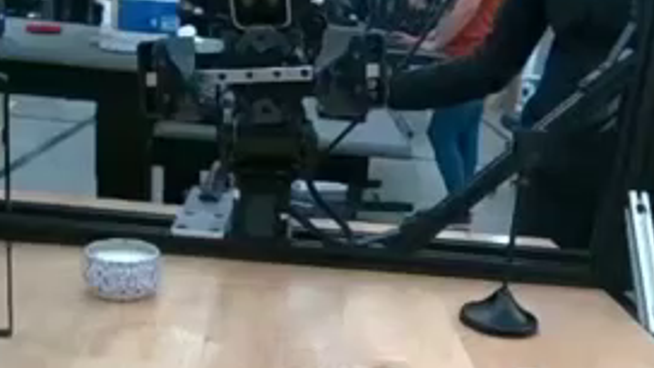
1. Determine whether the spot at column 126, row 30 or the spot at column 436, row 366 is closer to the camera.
The spot at column 436, row 366.
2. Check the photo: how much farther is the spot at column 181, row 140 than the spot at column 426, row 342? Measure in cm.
Approximately 48.3 centimetres.
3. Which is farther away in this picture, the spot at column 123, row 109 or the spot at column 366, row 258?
The spot at column 123, row 109.
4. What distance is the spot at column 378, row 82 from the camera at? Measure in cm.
Approximately 58.6 centimetres.
